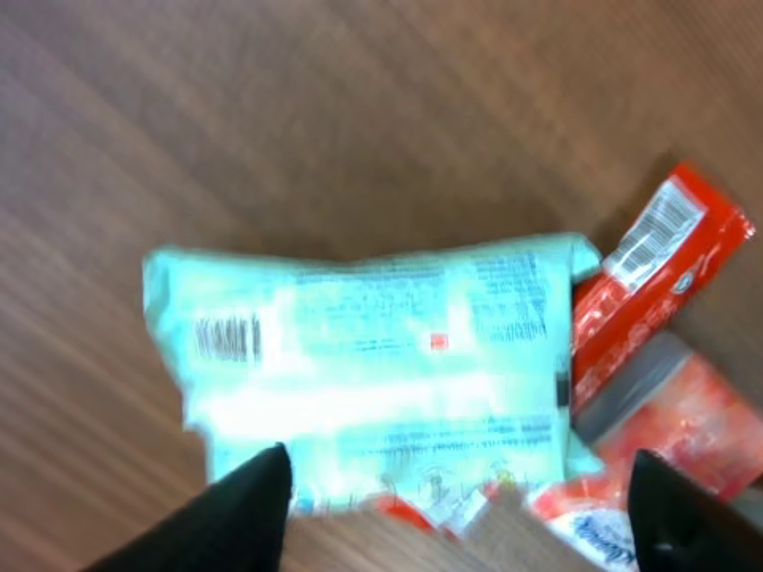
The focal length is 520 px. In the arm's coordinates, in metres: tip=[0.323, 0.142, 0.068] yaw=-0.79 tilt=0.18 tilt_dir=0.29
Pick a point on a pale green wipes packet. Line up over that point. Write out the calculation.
Pale green wipes packet: at (385, 363)
Where the gripper would land: (445, 378)
Error right in the picture ≈ -0.016 m
Error up in the picture ≈ 0.004 m
Picture right, in the arm's axes = (cos(yaw), sin(yaw)) = (cos(-0.79), sin(-0.79)) = (0.704, -0.710)
Picture up, in the arm's axes = (-sin(yaw), cos(yaw)) = (0.710, 0.704)
Move = error right × picture right + error up × picture up = -0.016 × (0.704, -0.710) + 0.004 × (0.710, 0.704) = (-0.008, 0.014) m
Target = tip + move = (0.323, 0.142) + (-0.008, 0.014) = (0.315, 0.156) m
Length of the move = √((-0.008)² + 0.014²) = 0.016 m
Lined up to begin with (within 0.02 m)? 0.016 < 0.02, so yes
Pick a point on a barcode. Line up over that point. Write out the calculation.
Barcode: at (671, 216)
Where the gripper would land: (445, 378)
Error right in the picture ≈ 0.069 m
Error up in the picture ≈ 0.039 m
Picture right, in the arm's axes = (cos(yaw), sin(yaw)) = (cos(-0.79), sin(-0.79)) = (0.704, -0.710)
Picture up, in the arm's axes = (-sin(yaw), cos(yaw)) = (0.710, 0.704)
Move = error right × picture right + error up × picture up = 0.069 × (0.704, -0.710) + 0.039 × (0.710, 0.704) = (0.076, -0.022) m
Target = tip + move = (0.323, 0.142) + (0.076, -0.022) = (0.399, 0.120) m
Length of the move = √(0.076² + (-0.022)²) = 0.079 m
Lined up to begin with (within 0.02 m)? 0.079 ≥ 0.02, so no
